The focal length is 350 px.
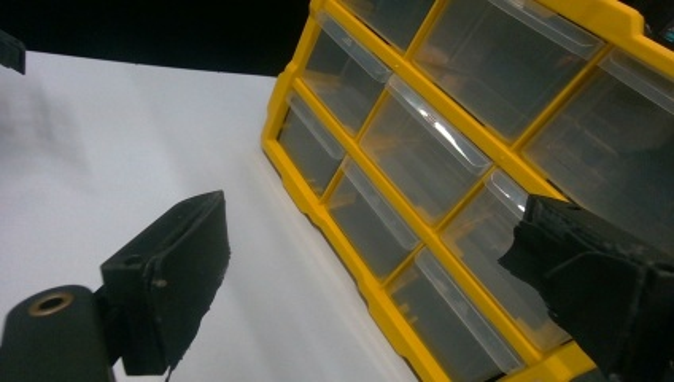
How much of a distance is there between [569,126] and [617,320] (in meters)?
0.20

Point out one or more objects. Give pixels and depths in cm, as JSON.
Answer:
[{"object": "cabinet", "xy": [382, 303], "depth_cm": 35.0}]

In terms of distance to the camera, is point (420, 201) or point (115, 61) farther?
point (115, 61)

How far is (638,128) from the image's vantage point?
201 mm

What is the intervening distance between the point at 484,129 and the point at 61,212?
361 mm

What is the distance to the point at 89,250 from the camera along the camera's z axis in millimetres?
287

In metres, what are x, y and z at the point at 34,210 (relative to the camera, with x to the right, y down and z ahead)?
(-0.256, 0.016, 0.290)

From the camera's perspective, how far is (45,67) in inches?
16.16

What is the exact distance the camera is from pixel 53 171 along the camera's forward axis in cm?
32.3

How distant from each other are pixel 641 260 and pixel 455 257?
0.24m

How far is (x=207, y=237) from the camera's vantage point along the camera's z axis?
0.08 metres

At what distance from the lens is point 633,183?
0.21 meters

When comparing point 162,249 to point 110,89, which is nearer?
point 162,249

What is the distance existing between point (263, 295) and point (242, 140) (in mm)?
232

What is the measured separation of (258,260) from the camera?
352 mm

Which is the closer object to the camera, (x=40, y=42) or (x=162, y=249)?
(x=162, y=249)

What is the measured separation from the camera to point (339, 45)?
1.111ft

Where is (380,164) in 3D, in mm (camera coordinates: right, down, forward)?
(44, -26, 339)
